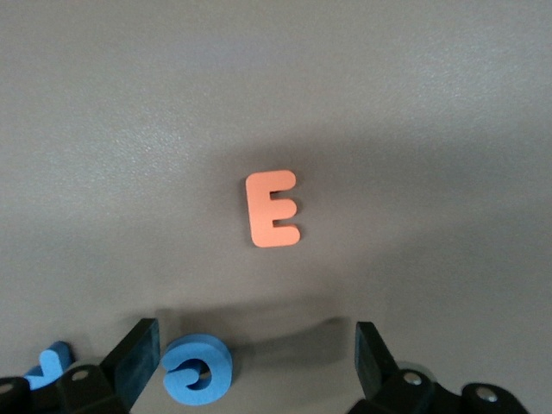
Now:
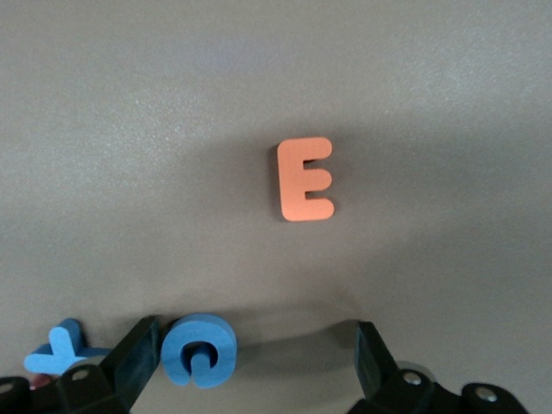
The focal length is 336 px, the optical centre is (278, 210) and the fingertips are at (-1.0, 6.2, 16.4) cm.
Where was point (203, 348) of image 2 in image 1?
[198, 364]
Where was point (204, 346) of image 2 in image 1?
[199, 363]
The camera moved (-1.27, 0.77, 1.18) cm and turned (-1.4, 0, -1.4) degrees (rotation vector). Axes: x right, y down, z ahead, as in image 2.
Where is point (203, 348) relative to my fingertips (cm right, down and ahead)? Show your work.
In image 1: (198, 364)
Lens distortion: small
Without the rotation = (198, 364) rotated by (1.4, 0, 1.4) degrees = (195, 352)
Disparity in x = 195 - 203 = -8 px, too small to triangulate
Depth by eye ≈ 14.4 cm
Right of the camera = (x - centre x) * depth / focal length = (203 - 278) * 14.4 / 336 = -3.2 cm
Down from the camera = (y - centre y) * depth / focal length = (348 - 210) * 14.4 / 336 = 5.9 cm
From the fingertips = (right, down, depth) - fingertips = (-3.2, 5.9, 14.4) - (-1.0, 6.2, 16.4) = (-2.2, -0.3, -2.0) cm
Between the fingers? maybe
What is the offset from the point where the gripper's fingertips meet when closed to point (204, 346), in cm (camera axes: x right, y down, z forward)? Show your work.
In image 1: (199, 363)
Lens distortion: small
Without the rotation = (199, 363) rotated by (1.4, 0, 1.4) degrees = (196, 351)
Disparity in x = 196 - 204 = -8 px, too small to triangulate
Depth by eye ≈ 14.5 cm
Right of the camera = (x - centre x) * depth / focal length = (204 - 278) * 14.5 / 336 = -3.2 cm
Down from the camera = (y - centre y) * depth / focal length = (346 - 210) * 14.5 / 336 = 5.9 cm
From the fingertips = (right, down, depth) - fingertips = (-3.2, 5.9, 14.5) - (-1.0, 6.2, 16.4) = (-2.2, -0.3, -1.9) cm
Between the fingers? maybe
